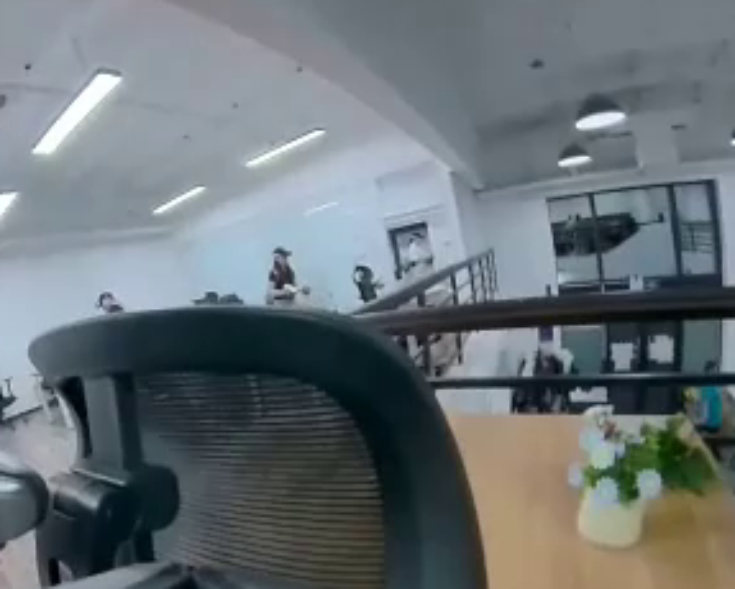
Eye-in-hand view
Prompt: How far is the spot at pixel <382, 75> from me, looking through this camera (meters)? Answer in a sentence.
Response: The spot at pixel <382, 75> has a depth from the camera of 2.45 meters.

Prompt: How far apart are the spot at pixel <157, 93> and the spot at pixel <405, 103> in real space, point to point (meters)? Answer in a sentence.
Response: From the spot at pixel <157, 93> to the spot at pixel <405, 103> it is 2.85 meters.

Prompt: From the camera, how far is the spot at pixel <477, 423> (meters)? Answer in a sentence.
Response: The spot at pixel <477, 423> appears at a camera distance of 1.05 meters.

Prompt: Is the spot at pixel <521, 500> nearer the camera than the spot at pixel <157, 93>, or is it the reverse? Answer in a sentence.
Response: In this photo, of the spot at pixel <521, 500> and the spot at pixel <157, 93>, the one closer to the camera is the spot at pixel <521, 500>.

